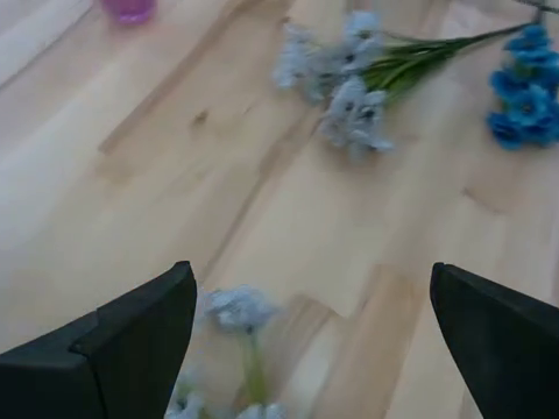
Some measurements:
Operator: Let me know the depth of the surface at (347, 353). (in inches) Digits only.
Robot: 9.5
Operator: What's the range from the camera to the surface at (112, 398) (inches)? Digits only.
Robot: 2.5
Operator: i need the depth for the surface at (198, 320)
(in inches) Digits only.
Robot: 9.3
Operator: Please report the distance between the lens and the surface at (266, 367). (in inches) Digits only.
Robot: 9.1
